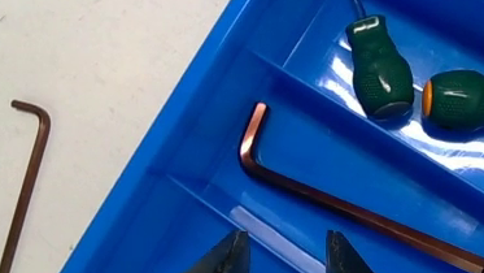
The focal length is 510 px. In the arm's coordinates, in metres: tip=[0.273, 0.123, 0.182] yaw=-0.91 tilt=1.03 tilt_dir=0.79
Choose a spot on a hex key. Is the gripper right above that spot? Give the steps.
Hex key: at (357, 212)
Going straight down, the gripper lands at: (355, 247)
Gap right in the image ≈ 0.004 m
Gap up in the image ≈ 0.020 m
Image right, in the arm's axes = (cos(yaw), sin(yaw)) = (cos(-0.91), sin(-0.91)) = (0.614, -0.790)
Image up, in the arm's axes = (-sin(yaw), cos(yaw)) = (0.790, 0.614)
Move = gap right × image right + gap up × image up = 0.004 × (0.614, -0.790) + 0.020 × (0.790, 0.614) = (0.018, 0.009) m
Goal = tip + move = (0.273, 0.123) + (0.018, 0.009) = (0.291, 0.132) m
Distance to move = √(0.018² + 0.009²) = 0.02012 m
Lined up (within 0.02 m)? 0.02012 ≥ 0.02, so no
